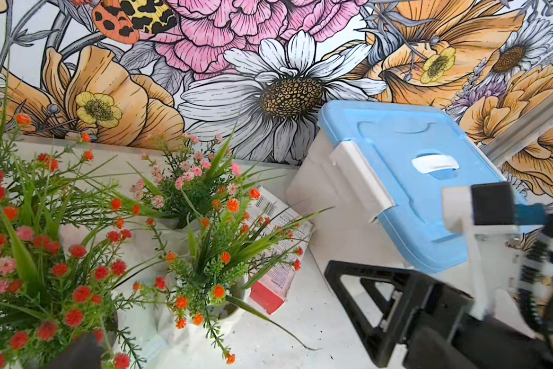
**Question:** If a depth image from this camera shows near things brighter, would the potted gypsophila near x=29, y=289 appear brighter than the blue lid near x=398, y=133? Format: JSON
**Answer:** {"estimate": "yes"}

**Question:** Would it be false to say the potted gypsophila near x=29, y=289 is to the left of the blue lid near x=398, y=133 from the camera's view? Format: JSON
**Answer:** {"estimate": "no"}

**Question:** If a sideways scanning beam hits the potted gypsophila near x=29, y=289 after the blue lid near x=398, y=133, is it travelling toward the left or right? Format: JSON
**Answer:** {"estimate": "left"}

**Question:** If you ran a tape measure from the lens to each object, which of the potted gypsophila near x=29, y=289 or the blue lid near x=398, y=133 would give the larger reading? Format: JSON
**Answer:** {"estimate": "the blue lid"}

